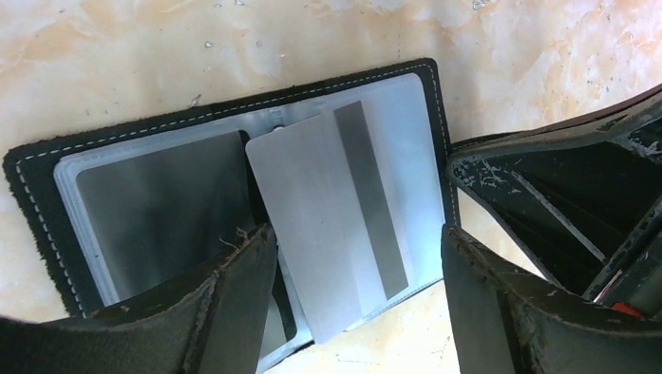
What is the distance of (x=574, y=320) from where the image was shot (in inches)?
2.59

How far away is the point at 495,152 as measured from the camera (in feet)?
0.516

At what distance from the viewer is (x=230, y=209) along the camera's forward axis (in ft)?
0.479

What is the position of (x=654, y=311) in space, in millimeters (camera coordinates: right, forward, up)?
(93, 112, -36)

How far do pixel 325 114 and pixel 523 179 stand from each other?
80mm

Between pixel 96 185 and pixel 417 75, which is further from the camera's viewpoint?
pixel 417 75

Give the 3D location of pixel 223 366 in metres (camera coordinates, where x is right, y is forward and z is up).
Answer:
(-0.024, 0.095, -0.041)

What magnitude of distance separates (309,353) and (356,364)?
27mm

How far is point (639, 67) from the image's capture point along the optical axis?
25.9cm

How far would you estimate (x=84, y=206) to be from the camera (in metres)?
0.124

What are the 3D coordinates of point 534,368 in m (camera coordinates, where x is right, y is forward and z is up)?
(0.035, 0.068, -0.031)

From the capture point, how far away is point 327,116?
0.156 metres

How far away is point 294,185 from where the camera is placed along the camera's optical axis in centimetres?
15.3

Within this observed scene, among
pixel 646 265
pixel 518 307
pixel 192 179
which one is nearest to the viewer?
pixel 518 307

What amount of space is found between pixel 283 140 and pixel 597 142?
0.345ft

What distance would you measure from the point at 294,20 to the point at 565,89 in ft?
0.547

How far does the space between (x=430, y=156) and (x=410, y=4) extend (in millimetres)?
65

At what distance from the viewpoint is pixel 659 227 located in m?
0.106

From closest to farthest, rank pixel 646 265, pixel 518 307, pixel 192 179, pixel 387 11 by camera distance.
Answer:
pixel 518 307 < pixel 646 265 < pixel 192 179 < pixel 387 11

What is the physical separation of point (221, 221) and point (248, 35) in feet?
0.215

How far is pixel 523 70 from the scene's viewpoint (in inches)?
8.19

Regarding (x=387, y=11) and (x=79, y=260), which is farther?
(x=387, y=11)

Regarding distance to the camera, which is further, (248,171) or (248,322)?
(248,171)
